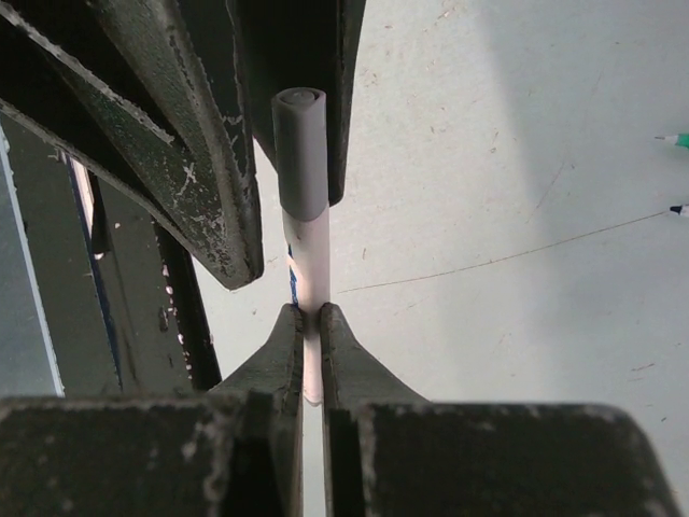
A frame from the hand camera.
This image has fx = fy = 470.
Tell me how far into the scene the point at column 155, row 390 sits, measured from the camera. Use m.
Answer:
0.312
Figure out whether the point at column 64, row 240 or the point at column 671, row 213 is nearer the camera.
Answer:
point at column 671, row 213
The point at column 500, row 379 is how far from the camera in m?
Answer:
0.246
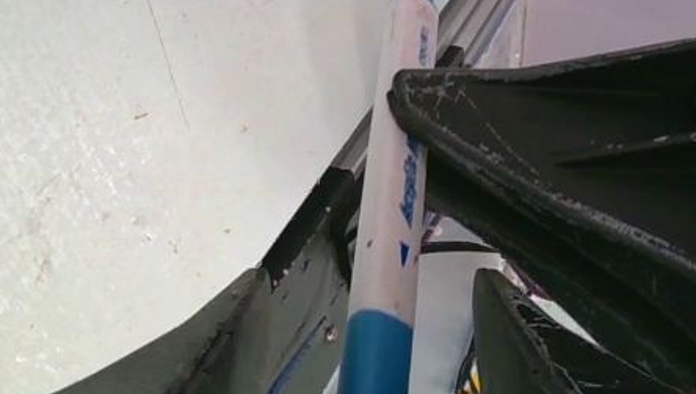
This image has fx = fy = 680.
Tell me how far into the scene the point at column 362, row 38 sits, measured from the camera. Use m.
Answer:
0.373
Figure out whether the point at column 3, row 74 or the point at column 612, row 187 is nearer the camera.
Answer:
point at column 612, row 187
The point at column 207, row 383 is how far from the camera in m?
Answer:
0.090
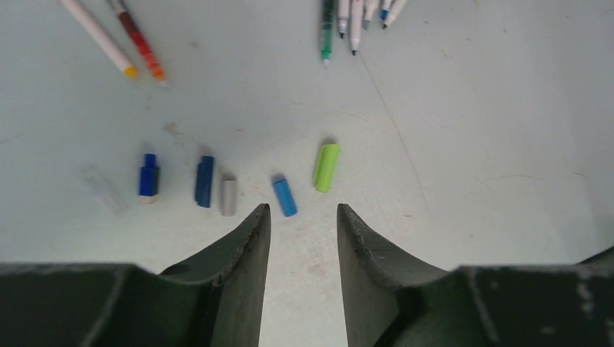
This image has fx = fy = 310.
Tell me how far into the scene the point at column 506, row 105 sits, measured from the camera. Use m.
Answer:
0.276
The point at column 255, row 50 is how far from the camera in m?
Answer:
0.255
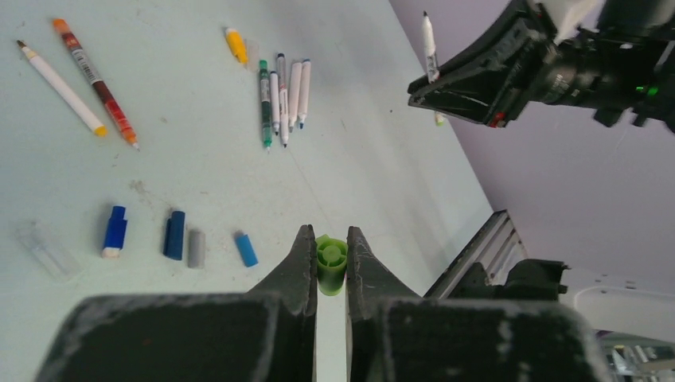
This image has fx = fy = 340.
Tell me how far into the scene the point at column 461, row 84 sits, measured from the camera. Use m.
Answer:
0.327
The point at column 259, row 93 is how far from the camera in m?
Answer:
0.403
